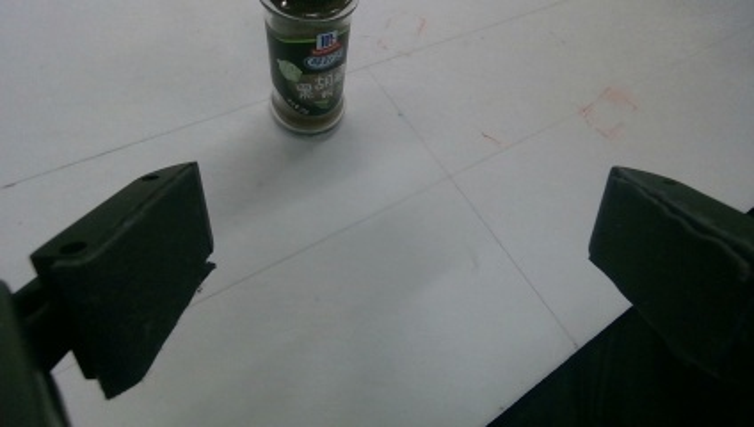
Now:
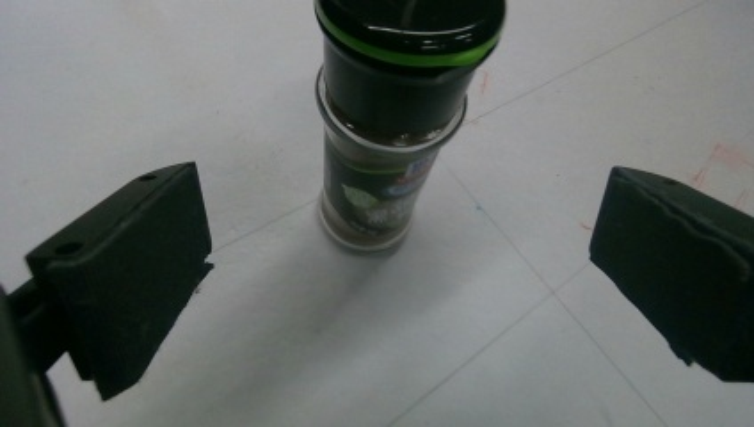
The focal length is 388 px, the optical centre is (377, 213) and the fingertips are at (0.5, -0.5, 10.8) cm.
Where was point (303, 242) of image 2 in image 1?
[256, 126]
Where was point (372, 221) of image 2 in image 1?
[302, 97]
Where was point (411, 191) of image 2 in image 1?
[329, 68]
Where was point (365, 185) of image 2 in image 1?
[291, 57]
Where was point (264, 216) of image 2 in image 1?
[227, 105]
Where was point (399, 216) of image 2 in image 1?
[323, 94]
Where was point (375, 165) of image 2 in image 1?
[294, 36]
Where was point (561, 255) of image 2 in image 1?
[461, 152]
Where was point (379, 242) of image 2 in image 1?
[314, 127]
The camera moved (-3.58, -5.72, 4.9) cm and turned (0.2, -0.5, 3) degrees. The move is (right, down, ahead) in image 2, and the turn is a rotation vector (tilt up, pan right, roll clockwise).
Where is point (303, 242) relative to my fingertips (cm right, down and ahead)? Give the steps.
Same point in image 1: (256, 126)
Lens distortion: small
Without the rotation = (256, 126) rotated by (-0.2, 0.5, -3) degrees = (255, 134)
Parallax in y = 134 - 242 = -108 px
Pixels from centre = 134 - 213 = -79 px
Depth = (focal length * move down - pixels from centre * move ahead) / parallax = (388 * (-5.72) - (-79) * 4.9) / (-108) = (-2219.36 - (-387.1)) / (-108) = -1832.26 / (-108) = 17.0 cm
Right of the camera = (x - centre x) * depth / focal length = (303 - 377) * 17.0 / 388 = -3.2 cm
Down from the camera = (y - centre y) * depth / focal length = (242 - 213) * 17.0 / 388 = 1.3 cm
From the fingertips = (right, down, depth) - fingertips = (-3.2, 1.3, 17.0) - (0.5, -0.5, 10.8) = (-3.7, 1.8, 6.2) cm
If I closed now, would that point be between the fingertips? no
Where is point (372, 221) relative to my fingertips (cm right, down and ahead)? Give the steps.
Same point in image 1: (302, 97)
Lens distortion: small
Without the rotation = (302, 97) rotated by (-0.2, 0.5, -3) degrees = (300, 103)
Parallax in y = 103 - 221 = -118 px
Pixels from centre = 103 - 213 = -110 px
Depth = (focal length * move down - pixels from centre * move ahead) / parallax = (388 * (-5.72) - (-110) * 4.9) / (-118) = (-2219.36 - (-539)) / (-118) = -1680.36 / (-118) = 14.2 cm
Right of the camera = (x - centre x) * depth / focal length = (372 - 377) * 14.2 / 388 = -0.2 cm
Down from the camera = (y - centre y) * depth / focal length = (221 - 213) * 14.2 / 388 = 0.3 cm
From the fingertips = (right, down, depth) - fingertips = (-0.2, 0.3, 14.2) - (0.5, -0.5, 10.8) = (-0.7, 0.8, 3.4) cm
If I closed now, would that point be between the fingertips? no
